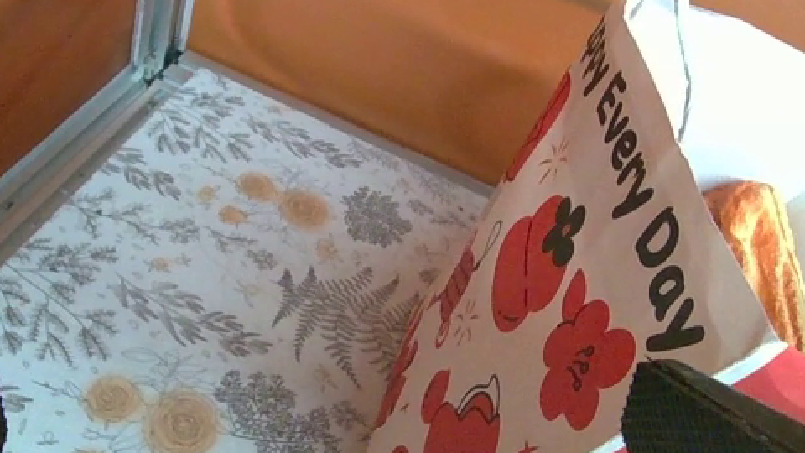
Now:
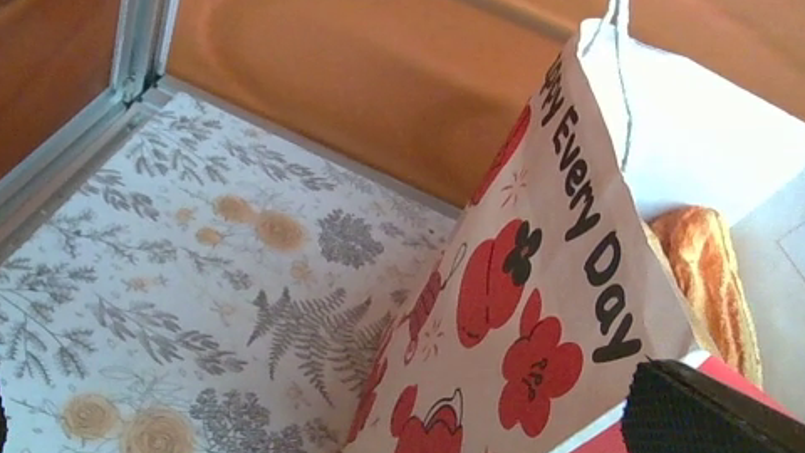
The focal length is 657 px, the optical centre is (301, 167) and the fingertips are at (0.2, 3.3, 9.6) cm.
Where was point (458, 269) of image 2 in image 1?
[493, 248]
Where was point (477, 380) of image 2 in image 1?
[515, 366]
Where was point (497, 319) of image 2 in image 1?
[536, 302]
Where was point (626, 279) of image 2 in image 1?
[685, 260]
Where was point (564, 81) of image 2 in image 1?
[608, 47]
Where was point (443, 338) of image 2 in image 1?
[477, 321]
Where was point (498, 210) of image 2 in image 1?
[536, 186]
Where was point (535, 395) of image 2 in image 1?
[581, 384]
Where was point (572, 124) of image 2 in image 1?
[619, 92]
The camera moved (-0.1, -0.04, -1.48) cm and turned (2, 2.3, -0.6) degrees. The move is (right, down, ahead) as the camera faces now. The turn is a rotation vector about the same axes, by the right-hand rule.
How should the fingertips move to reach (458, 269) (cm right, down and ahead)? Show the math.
Match in image 1: (493, 248)
Lens distortion: small
Without the rotation = (493, 248) rotated by (-2, -2.3, 0.6) degrees = (465, 272)
Parallax in x = 465 - 458 = 7 px, too small to triangulate
Depth ≈ 30.5 cm
Right of the camera = (x - centre x) * depth / focal length = (458 - 301) * 30.5 / 657 = 7.3 cm
Down from the camera = (y - centre y) * depth / focal length = (269 - 167) * 30.5 / 657 = 4.7 cm
From the fingertips = (right, down, depth) - fingertips = (7.3, 4.7, 30.5) - (0.2, 3.3, 9.6) = (7.1, 1.4, 20.9) cm
Between the fingers? no
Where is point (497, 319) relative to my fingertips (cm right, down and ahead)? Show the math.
Match in image 1: (536, 302)
Lens distortion: small
Without the rotation = (536, 302) rotated by (-2, -2.3, 0.6) degrees = (507, 326)
Parallax in x = 507 - 497 = 10 px
Pixels from centre = 507 - 301 = 206 px
Depth = (focal length * move right - pixels from centre * move ahead) / parallax = (657 * (-0.1) - 206 * (-1.48)) / 10 = (-65.7 - (-304.88)) / 10 = 239.18 / 10 = 23.9 cm
Right of the camera = (x - centre x) * depth / focal length = (497 - 301) * 23.9 / 657 = 7.1 cm
Down from the camera = (y - centre y) * depth / focal length = (319 - 167) * 23.9 / 657 = 5.5 cm
From the fingertips = (right, down, depth) - fingertips = (7.1, 5.5, 23.9) - (0.2, 3.3, 9.6) = (6.9, 2.2, 14.3) cm
Between the fingers? no
